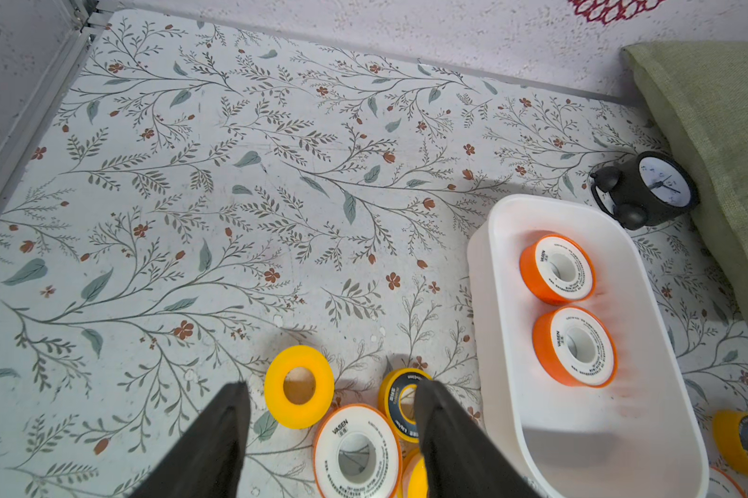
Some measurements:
- Sideways distance, fingertips to the black-faced spool at (400, 392)? Use a full sentence.
- Laterally, the black-faced spool at (400, 392) lies away from the gripper tips by 5.2 centimetres to the right.
- quick check: the white-faced spool at (357, 453) left or right of the tool tip
Use a full sentence.
- In the photo, the white-faced spool at (357, 453) is found to the right of the gripper.
- In the wrist camera image, does the gripper need to move up or down to point straight at the white-faced spool at (357, 453)? Use a full sentence.
- To face the white-faced spool at (357, 453) head-on, the arm should shift in its camera frame down.
- how far ahead along the gripper direction is the black-faced spool at (400, 392)
Use a full sentence.
- Only counting the approach direction, the black-faced spool at (400, 392) is forward of the fingertip plane by 12.2 centimetres.
- Project the fingertip-to-white-faced spool at (357, 453) vector onto the approach axis: how long is it? Use a full sentence.
- Counting only the direction the gripper points, the white-faced spool at (357, 453) is ahead of the jaw tips by 9.4 centimetres.
